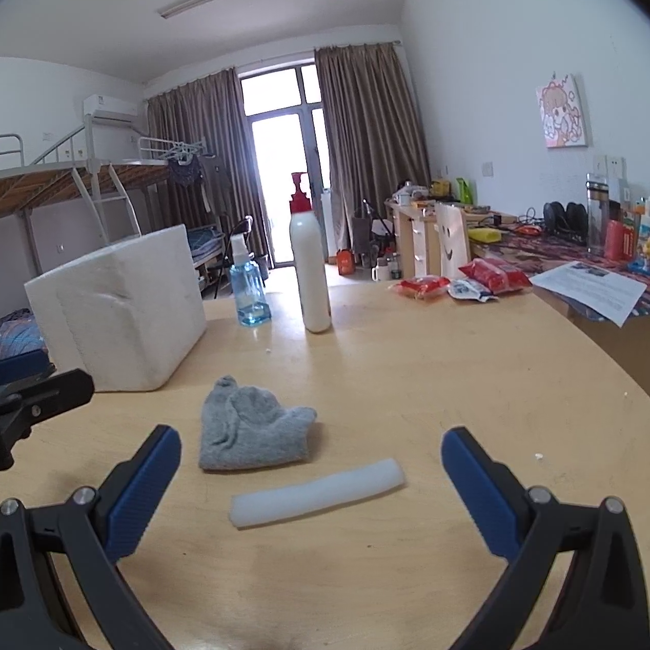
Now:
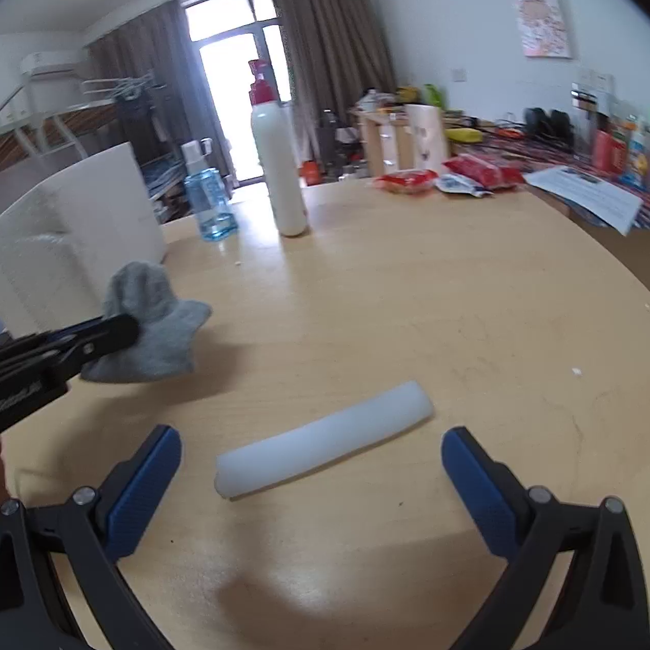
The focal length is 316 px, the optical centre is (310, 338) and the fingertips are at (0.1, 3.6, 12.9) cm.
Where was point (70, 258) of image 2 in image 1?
[128, 320]
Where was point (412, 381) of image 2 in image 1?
[391, 459]
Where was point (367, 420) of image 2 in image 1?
[353, 483]
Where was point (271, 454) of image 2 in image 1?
[275, 500]
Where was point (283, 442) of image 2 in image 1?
[287, 492]
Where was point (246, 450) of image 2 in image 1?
[256, 495]
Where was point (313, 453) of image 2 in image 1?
[308, 502]
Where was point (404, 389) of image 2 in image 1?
[384, 464]
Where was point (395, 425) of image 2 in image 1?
[374, 489]
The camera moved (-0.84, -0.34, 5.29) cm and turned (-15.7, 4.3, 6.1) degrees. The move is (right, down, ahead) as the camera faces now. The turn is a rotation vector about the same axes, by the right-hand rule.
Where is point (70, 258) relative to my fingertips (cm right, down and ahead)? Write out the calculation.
Match in image 1: (128, 320)
Lens distortion: too large to triangulate
Estimated depth ≈ 20.0 cm
Right of the camera ≈ -20.0 cm
Down from the camera ≈ -6.6 cm
From the fingertips = (right, down, depth) - fingertips = (-20.0, -6.6, 20.0) - (0.1, 3.6, 12.9) = (-20.1, -10.2, 7.1) cm
Between the fingers? no
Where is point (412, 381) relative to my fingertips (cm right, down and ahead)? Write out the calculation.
Match in image 1: (391, 459)
Lens distortion: too large to triangulate
Estimated depth ≈ 15.2 cm
Right of the camera ≈ 5.1 cm
Down from the camera ≈ 2.2 cm
From the fingertips = (right, down, depth) - fingertips = (5.1, 2.2, 15.2) - (0.1, 3.6, 12.9) = (5.0, -1.4, 2.3) cm
Between the fingers? no
